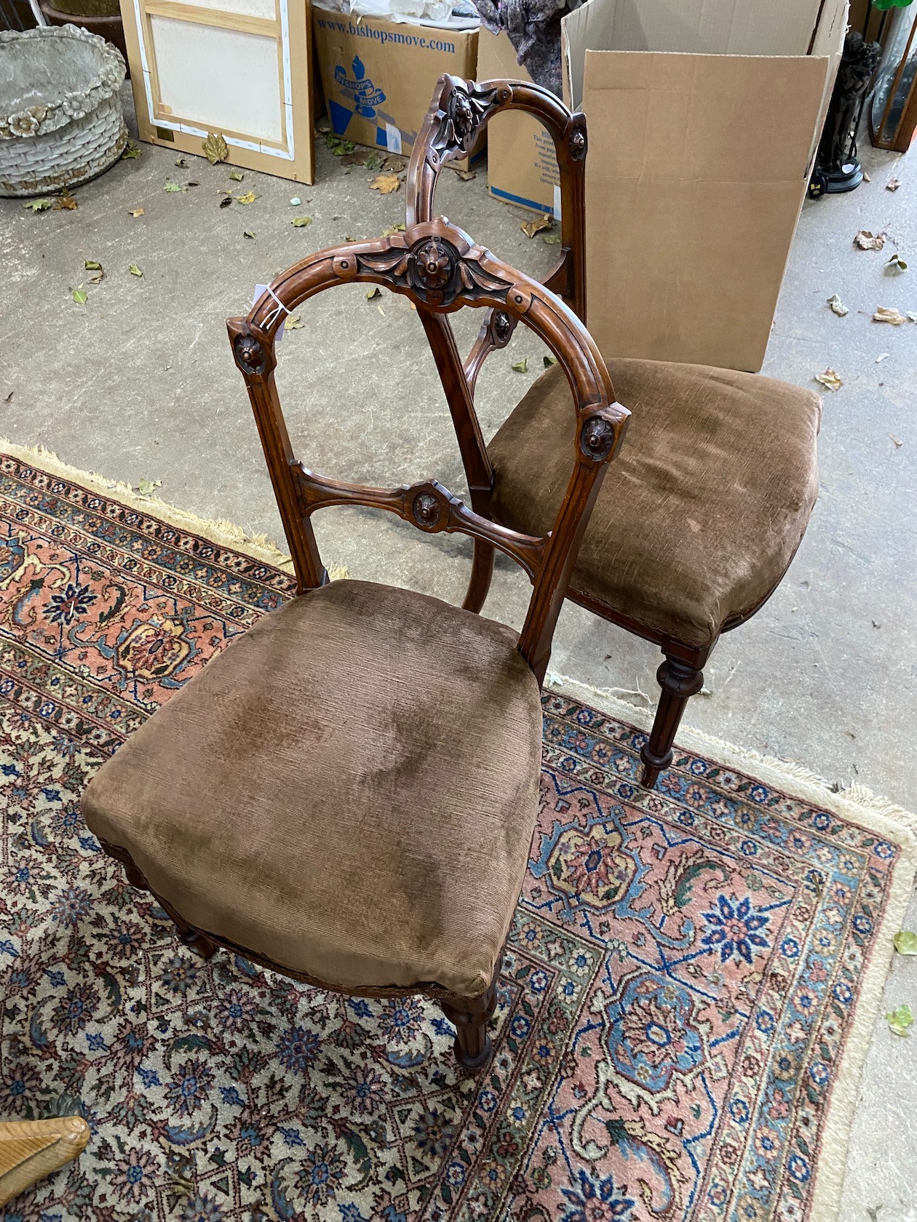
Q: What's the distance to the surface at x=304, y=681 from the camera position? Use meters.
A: Estimated at 1.542 meters.
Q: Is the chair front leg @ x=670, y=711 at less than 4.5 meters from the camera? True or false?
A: true
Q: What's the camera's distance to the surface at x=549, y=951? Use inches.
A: Estimated at 71.0 inches.
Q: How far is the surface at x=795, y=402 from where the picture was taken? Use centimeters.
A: 184.1 centimeters or so.
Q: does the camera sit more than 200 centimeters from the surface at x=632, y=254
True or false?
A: true
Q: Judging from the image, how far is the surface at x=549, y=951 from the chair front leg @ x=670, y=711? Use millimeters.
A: They're about 404 millimeters apart.
